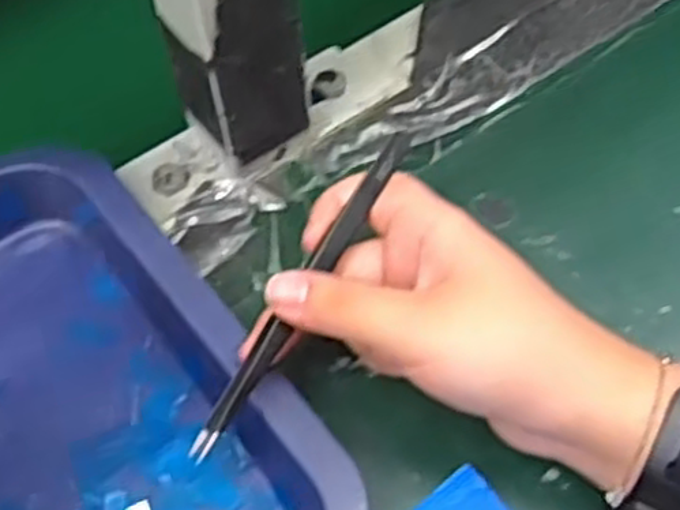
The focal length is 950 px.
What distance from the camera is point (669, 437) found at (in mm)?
279

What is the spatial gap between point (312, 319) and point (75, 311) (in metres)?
0.121

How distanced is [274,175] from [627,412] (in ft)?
0.616

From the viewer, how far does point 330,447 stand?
1.032 feet

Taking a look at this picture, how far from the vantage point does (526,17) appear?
452 mm

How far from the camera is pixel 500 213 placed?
392 millimetres

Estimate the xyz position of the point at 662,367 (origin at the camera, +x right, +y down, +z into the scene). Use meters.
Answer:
(0.099, 0.034, 0.289)

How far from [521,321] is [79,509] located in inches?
6.67

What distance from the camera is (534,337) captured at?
28.3 centimetres

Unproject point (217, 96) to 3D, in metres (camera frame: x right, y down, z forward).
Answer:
(-0.046, -0.060, 0.358)

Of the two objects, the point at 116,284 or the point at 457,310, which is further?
the point at 116,284

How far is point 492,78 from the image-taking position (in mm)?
432

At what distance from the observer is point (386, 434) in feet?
1.150

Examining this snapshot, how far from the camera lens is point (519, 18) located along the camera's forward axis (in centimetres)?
45.1

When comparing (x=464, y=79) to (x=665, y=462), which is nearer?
(x=665, y=462)

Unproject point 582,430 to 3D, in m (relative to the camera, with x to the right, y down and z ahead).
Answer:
(0.074, 0.053, 0.287)

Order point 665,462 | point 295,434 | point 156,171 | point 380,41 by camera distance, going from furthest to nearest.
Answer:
1. point 380,41
2. point 156,171
3. point 295,434
4. point 665,462

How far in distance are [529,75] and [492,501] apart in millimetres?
201

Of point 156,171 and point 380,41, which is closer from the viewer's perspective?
point 156,171

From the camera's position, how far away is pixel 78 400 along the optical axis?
1.168 feet

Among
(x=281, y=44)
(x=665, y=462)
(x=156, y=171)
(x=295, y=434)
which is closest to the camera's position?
(x=665, y=462)

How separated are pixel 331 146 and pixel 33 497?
18.8 cm
